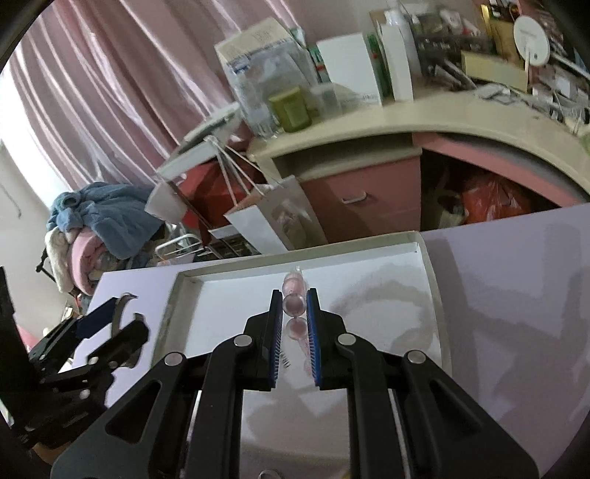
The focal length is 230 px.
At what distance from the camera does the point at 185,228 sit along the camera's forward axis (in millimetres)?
739

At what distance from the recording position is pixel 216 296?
0.26 meters

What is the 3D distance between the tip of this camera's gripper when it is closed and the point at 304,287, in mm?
10

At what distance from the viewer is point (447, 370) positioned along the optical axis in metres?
0.11

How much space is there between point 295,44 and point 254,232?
485mm

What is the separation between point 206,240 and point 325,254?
596 mm

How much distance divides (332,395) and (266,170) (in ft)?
1.53

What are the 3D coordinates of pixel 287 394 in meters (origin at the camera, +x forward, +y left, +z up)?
(0.161, 0.007, -0.132)

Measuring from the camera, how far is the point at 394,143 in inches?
18.68

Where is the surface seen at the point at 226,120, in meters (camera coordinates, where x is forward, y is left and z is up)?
(0.440, 0.151, 0.264)

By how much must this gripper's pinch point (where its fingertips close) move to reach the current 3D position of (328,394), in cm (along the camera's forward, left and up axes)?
(2.1, -2.5, -8.6)

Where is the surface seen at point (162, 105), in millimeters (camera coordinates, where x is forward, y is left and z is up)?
(665, 519, 528)

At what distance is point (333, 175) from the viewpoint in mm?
534

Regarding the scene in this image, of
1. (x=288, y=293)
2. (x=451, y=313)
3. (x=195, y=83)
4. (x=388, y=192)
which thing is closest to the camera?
(x=288, y=293)

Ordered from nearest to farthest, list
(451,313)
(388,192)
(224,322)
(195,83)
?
(451,313) → (224,322) → (388,192) → (195,83)

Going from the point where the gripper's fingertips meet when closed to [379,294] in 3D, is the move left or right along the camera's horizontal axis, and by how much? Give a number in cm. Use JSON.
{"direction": "right", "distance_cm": 7.3}

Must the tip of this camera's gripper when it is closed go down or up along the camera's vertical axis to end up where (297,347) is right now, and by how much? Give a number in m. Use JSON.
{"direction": "down", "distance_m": 0.059}

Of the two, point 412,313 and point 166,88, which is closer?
point 412,313

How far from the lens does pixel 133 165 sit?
0.87 m

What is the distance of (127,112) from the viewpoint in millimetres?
627

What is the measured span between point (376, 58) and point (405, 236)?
45.4 centimetres

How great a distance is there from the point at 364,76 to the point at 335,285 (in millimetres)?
459

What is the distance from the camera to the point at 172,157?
1.819ft

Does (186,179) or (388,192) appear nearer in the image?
(388,192)

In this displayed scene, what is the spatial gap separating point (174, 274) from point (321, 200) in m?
0.41

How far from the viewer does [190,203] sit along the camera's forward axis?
1.940ft

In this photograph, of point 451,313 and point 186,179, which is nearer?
point 451,313
